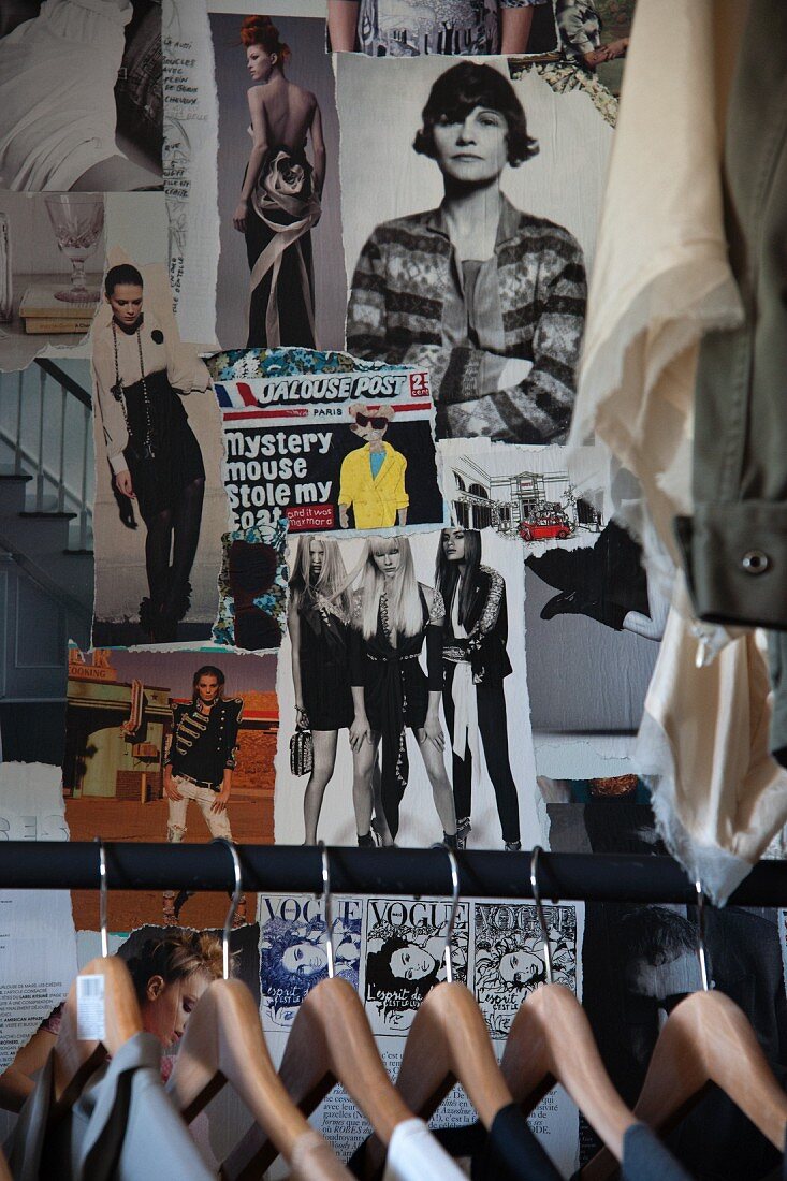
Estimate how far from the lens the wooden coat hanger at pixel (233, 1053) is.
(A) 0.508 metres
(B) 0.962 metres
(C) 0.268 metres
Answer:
B
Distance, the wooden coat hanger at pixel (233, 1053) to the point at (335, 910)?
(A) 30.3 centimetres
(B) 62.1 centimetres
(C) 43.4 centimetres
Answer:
C
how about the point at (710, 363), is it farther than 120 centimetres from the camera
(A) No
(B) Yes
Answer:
A
